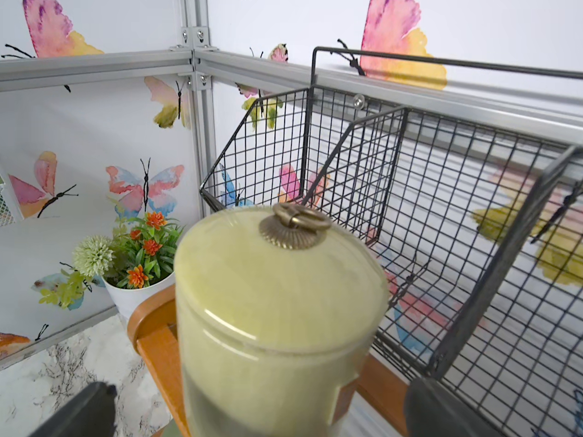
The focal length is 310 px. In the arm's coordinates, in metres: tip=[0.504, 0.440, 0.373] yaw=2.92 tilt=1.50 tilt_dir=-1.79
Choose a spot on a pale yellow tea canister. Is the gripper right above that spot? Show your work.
Pale yellow tea canister: pixel (282, 292)
Spot straight below the gripper: (269, 403)
Gap right in the image ≈ 0.004 m
Gap up in the image ≈ 0.016 m
Image right, in the arm's axes = (cos(yaw), sin(yaw)) = (cos(2.92), sin(2.92)) = (-0.976, 0.220)
Image up, in the arm's axes = (-sin(yaw), cos(yaw)) = (-0.220, -0.976)
Move = gap right · image right + gap up · image up = 0.004 · (-0.976, 0.220) + 0.016 · (-0.220, -0.976) = (-0.007, -0.015) m
Target = tip + move = (0.504, 0.440) + (-0.007, -0.015) = (0.497, 0.425) m
Distance to move = √((-0.007)² + (-0.015)²) = 0.017 m
Lined up (within 0.02 m)? 0.017 < 0.02, so yes
